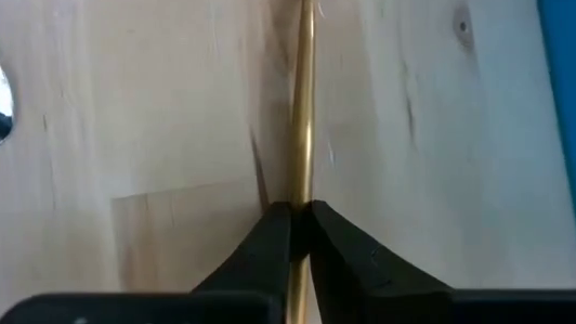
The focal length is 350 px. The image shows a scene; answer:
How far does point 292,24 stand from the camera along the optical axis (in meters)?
0.099

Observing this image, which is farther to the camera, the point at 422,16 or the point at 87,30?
the point at 422,16

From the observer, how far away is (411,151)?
0.108 m

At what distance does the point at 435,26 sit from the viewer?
0.368ft

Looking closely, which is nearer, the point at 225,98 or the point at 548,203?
the point at 225,98

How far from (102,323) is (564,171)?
0.145 meters

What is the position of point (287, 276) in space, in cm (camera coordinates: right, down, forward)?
(0.0, 2.1, 6.6)

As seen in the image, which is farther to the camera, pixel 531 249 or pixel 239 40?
pixel 531 249

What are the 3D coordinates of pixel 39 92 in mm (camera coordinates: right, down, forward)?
(-61, -17, 82)

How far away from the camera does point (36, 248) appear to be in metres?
0.081

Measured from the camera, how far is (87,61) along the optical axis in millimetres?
86

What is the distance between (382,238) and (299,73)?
5.4cm

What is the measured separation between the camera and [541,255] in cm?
12.0

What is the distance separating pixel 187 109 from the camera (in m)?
0.092

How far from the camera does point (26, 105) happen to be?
0.082 meters

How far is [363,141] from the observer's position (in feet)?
0.339

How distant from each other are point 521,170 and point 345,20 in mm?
76

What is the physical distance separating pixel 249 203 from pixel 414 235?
0.051 meters

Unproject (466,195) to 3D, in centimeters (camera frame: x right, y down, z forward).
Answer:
(5.6, 1.1, 11.3)

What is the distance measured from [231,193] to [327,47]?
0.050m

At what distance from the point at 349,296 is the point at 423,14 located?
0.089m
